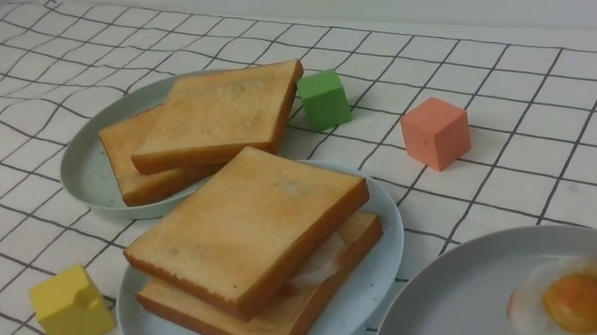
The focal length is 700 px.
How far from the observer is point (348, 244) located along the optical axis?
44.9 centimetres

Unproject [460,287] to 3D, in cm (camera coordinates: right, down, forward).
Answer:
(9.6, 7.1, 41.3)

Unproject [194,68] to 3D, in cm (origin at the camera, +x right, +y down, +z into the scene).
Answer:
(-10.5, -10.1, 73.2)

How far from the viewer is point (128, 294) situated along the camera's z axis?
474 mm

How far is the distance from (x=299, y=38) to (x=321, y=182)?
295 millimetres

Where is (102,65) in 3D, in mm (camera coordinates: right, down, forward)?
(-212, -112, 794)

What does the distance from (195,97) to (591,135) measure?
325mm

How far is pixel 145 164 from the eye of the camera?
0.562 meters

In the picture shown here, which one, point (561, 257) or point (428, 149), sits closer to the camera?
point (561, 257)

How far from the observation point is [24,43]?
90.0 centimetres

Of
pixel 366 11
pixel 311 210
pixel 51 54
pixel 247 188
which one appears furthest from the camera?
pixel 51 54

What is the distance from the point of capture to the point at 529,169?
1.573 feet

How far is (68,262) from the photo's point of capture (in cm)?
54.5

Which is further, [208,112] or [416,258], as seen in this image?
[208,112]

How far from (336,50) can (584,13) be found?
0.231 meters

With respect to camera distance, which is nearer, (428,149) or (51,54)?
(428,149)

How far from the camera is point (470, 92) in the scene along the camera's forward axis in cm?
56.9

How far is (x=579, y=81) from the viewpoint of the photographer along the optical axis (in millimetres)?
538

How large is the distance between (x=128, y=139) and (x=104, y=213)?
8.2 cm

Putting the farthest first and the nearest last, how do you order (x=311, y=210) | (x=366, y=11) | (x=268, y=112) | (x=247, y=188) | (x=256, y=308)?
1. (x=366, y=11)
2. (x=268, y=112)
3. (x=247, y=188)
4. (x=311, y=210)
5. (x=256, y=308)

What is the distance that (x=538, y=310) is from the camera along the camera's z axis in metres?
0.379

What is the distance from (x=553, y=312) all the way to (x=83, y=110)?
0.513m

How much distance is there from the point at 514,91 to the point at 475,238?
18.4 cm
